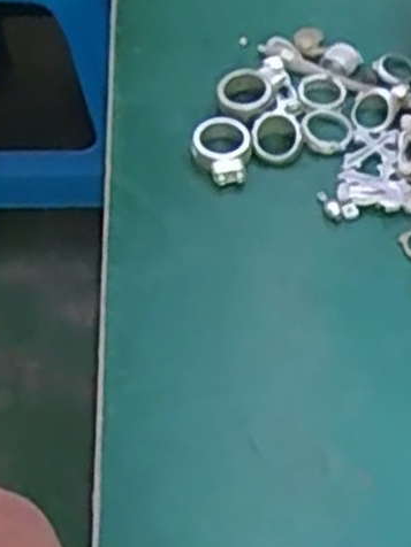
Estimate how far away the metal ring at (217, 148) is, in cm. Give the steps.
Endpoints: (221, 115), (221, 189)
Actual size ≈ 3.3 cm
Size in pixels = 189 - 115 = 74 px
Focal length ≈ 880 px
Distance = focal length × actual size / size in pixels = 880 × 3.3 / 74 = 39.2 cm
